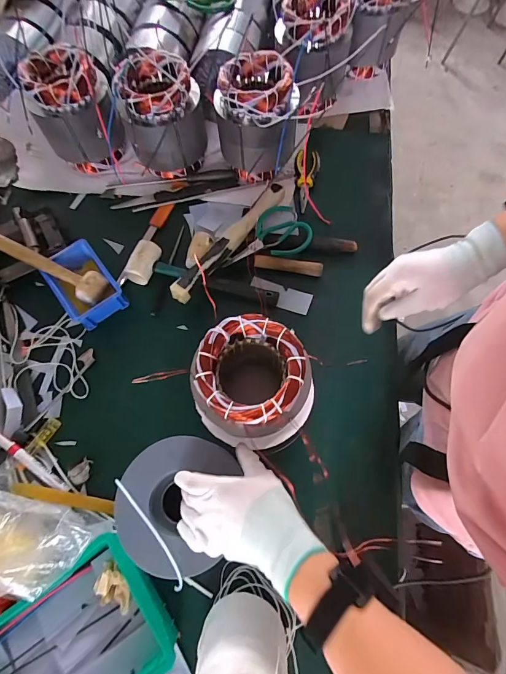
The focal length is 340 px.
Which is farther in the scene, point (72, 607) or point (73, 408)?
point (73, 408)

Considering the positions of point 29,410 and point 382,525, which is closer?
point 382,525

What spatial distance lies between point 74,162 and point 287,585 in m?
0.838

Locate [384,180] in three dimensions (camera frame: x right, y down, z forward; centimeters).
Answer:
(28.4, -34.0, 74.2)

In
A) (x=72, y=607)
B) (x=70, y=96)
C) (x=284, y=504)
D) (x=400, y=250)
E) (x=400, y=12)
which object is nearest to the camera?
(x=284, y=504)

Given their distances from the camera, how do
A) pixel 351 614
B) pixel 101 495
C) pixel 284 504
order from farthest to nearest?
pixel 101 495 > pixel 284 504 > pixel 351 614

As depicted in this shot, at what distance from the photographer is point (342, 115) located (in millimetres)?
806

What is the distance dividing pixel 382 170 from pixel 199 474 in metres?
0.727

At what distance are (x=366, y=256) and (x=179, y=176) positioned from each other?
43.0 centimetres

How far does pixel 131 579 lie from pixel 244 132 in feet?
2.403

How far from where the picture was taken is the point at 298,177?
732 mm

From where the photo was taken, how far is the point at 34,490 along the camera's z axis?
528mm

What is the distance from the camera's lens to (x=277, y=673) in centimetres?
35.3

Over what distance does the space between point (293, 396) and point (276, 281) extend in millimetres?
304

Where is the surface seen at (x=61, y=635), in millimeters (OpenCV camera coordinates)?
(-250, 390, 448)

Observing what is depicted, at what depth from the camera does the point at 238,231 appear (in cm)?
63.7

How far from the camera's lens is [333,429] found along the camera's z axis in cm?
58.1

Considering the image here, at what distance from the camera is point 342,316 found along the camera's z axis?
65.4cm

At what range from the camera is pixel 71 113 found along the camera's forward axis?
645 millimetres

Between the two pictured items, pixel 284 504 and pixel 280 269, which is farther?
pixel 280 269

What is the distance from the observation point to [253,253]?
0.644 m

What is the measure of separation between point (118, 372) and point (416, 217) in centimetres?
155.7

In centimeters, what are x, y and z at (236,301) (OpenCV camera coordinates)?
(-3.2, -6.7, 65.1)
